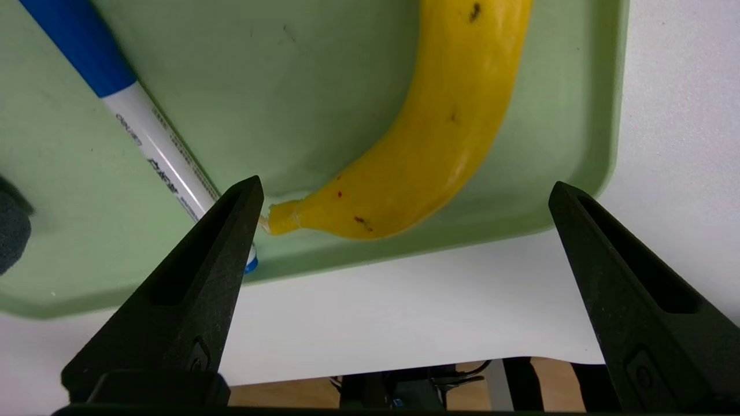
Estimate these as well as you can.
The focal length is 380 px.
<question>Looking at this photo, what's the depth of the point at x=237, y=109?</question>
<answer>6.2 in</answer>
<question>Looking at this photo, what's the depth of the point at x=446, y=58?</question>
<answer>4.1 in</answer>
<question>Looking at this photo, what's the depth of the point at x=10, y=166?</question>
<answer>7.3 in</answer>
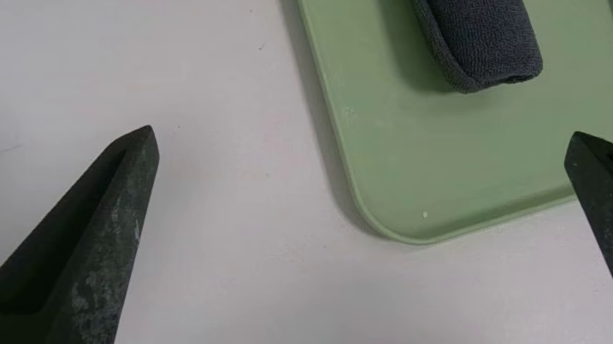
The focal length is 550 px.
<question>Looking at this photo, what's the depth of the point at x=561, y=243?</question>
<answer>11.6 in</answer>
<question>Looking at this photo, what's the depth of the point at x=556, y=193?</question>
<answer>11.6 in</answer>
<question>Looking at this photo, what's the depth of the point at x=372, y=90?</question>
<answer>11.2 in</answer>
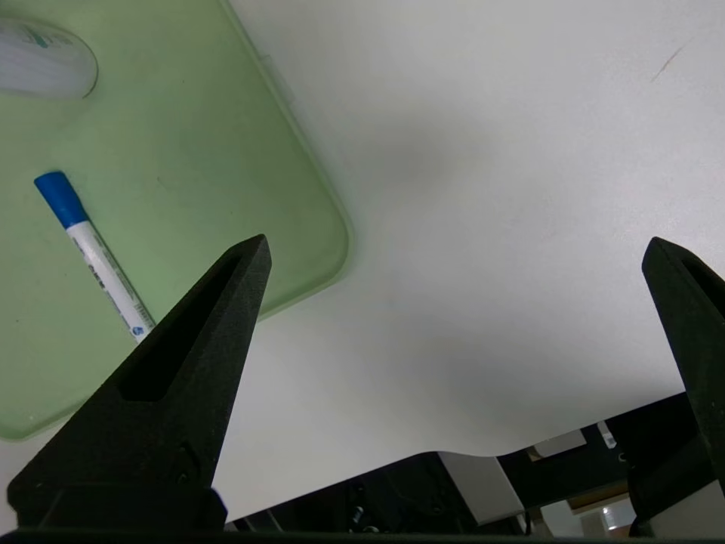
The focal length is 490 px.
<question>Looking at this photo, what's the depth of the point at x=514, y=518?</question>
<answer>18.5 in</answer>
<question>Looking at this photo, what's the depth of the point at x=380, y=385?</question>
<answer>13.7 in</answer>
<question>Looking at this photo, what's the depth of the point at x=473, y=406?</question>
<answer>13.2 in</answer>
